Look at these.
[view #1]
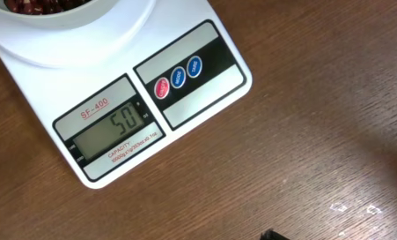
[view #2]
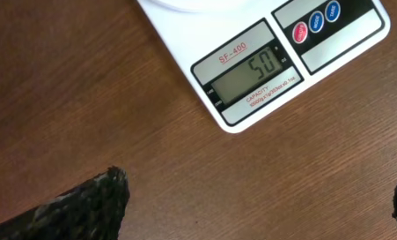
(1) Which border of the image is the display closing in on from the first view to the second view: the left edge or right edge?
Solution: right edge
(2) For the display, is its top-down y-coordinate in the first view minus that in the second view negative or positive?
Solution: positive
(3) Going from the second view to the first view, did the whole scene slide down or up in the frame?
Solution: down
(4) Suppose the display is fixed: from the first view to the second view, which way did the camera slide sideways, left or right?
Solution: left
